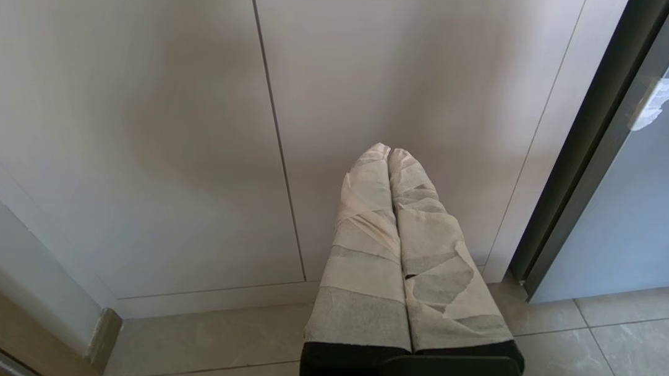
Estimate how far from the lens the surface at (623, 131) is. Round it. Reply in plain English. The distance from the camera to the surface at (623, 131) comes out to 65 cm.
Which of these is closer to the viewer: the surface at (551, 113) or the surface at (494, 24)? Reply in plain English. For the surface at (551, 113) versus the surface at (494, 24), closer to the camera is the surface at (494, 24).
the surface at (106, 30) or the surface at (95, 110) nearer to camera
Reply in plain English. Looking at the surface at (106, 30) and the surface at (95, 110), the camera sits closer to the surface at (106, 30).
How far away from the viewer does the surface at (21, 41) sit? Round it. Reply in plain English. The surface at (21, 41) is at a depth of 54 cm.
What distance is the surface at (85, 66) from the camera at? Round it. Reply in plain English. From where the picture was taken, the surface at (85, 66) is about 57 cm away.
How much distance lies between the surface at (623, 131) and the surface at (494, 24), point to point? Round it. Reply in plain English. Measured in 3D, the distance from the surface at (623, 131) to the surface at (494, 24) is 29 cm.
